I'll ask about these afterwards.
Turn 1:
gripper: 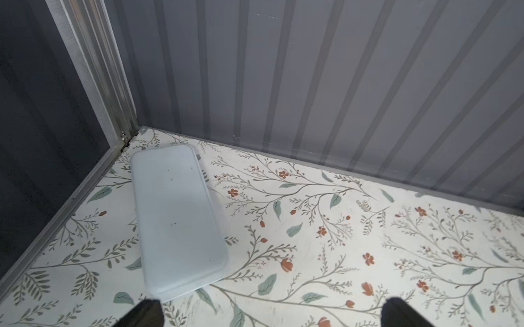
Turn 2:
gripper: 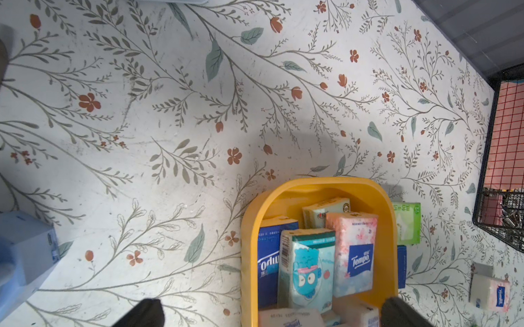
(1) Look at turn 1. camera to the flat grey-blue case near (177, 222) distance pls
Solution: 274 mm
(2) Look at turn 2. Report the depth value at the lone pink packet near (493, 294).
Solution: 368 mm
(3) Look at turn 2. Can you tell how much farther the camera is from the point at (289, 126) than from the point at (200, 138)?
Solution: 40 mm
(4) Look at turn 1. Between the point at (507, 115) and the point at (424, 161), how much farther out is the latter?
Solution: 73 mm
